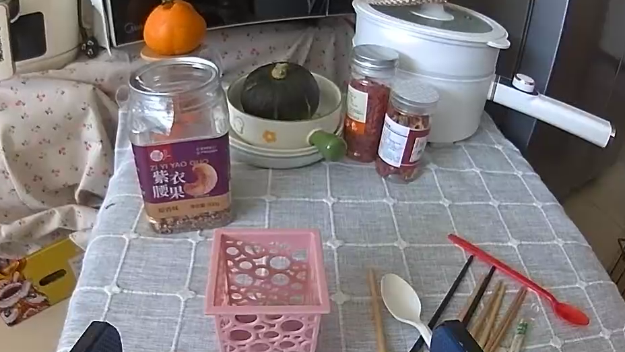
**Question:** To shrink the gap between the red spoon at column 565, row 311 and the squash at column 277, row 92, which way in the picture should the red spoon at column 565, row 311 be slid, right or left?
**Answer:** left

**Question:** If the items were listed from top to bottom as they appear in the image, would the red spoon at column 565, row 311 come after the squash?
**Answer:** yes

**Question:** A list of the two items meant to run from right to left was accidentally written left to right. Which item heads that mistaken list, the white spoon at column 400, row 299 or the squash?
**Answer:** the squash

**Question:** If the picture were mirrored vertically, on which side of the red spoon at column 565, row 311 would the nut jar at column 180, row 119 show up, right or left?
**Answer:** left

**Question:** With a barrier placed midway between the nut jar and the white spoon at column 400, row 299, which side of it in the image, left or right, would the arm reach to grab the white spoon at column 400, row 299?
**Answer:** right

